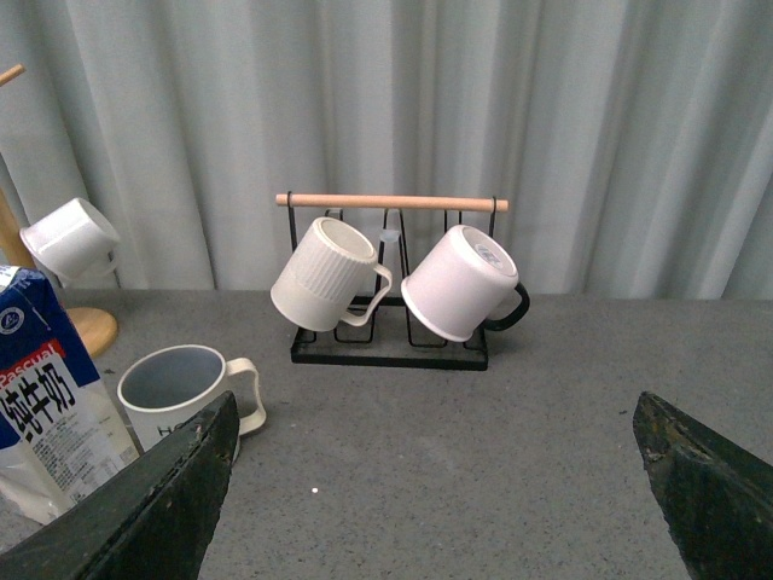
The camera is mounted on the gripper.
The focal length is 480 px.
Quick one: lateral offset from the jaws to the cup seen at (333, 259) in mm? Answer in JSON. Positive means right.
=> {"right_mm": -61}
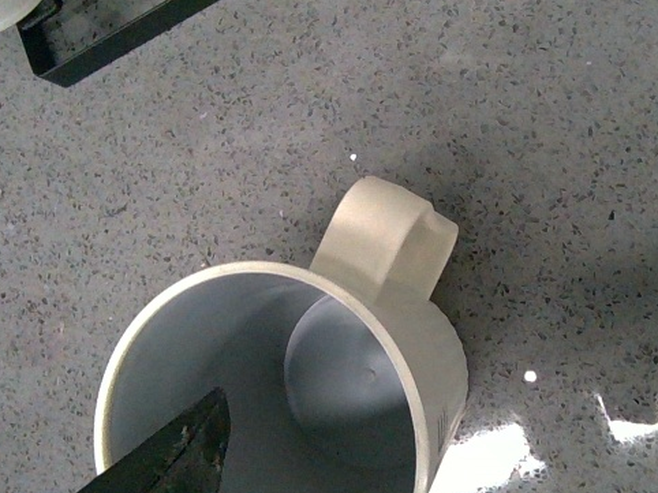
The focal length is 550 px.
Quick one: lateral offset from the jaws to the cup seen at (333, 355) in mm? Answer in JSON. Use signs: + is right.
=> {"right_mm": -34}
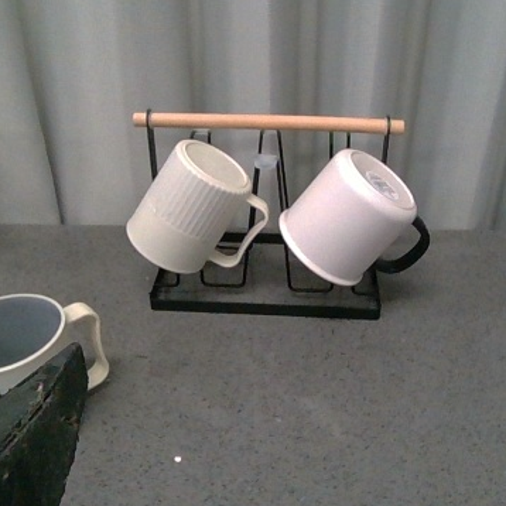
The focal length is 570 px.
Quick one: lateral offset from the jaws to the cup seen at (183, 216) in mm? Answer in JSON. Positive means right.
=> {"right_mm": -76}
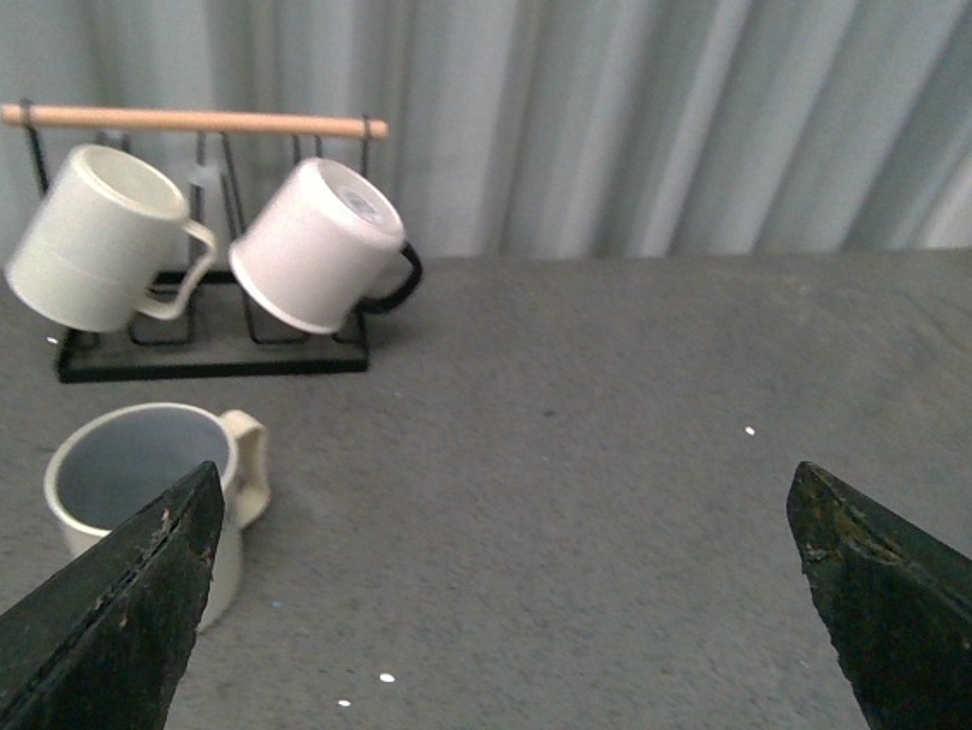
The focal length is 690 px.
Quick one: lateral offset from the jaws to the cup seen at (100, 235) in mm? Answer in JSON. Positive means right.
=> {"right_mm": -213}
